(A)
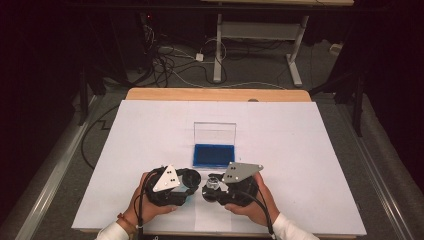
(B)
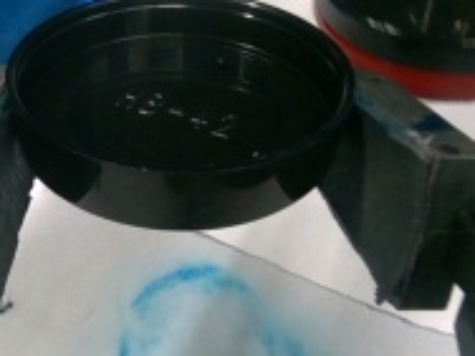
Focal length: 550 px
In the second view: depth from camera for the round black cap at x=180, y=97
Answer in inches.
3.6
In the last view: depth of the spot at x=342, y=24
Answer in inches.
4.5
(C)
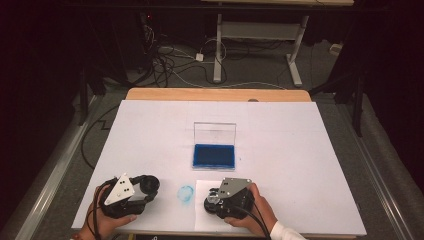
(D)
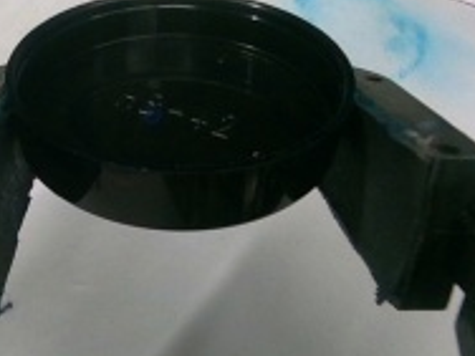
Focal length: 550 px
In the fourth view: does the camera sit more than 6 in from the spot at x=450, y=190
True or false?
false
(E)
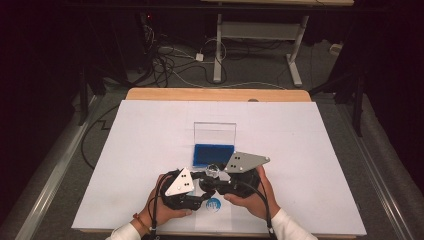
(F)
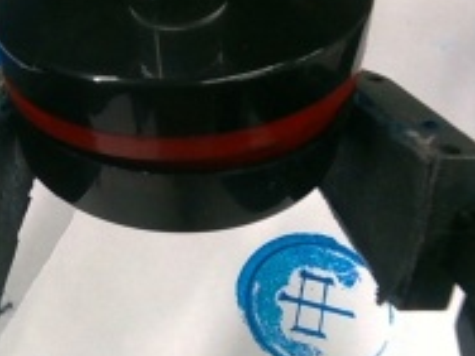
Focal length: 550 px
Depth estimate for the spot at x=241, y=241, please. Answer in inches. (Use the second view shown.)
6.2
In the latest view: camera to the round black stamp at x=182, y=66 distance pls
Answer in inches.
2.4
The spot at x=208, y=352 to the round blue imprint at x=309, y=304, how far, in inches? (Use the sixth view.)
1.3
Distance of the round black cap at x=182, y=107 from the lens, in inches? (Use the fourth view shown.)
3.7
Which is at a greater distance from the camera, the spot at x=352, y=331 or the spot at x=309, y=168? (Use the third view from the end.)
spot at x=352, y=331
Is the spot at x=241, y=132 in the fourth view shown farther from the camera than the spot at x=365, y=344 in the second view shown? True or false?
false
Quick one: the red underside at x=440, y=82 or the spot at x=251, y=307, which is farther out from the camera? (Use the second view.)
spot at x=251, y=307
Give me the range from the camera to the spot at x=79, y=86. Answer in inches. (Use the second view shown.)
3.4
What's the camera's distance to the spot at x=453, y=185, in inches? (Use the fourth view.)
2.6
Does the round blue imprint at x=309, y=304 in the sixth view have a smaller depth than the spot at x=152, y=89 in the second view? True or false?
false
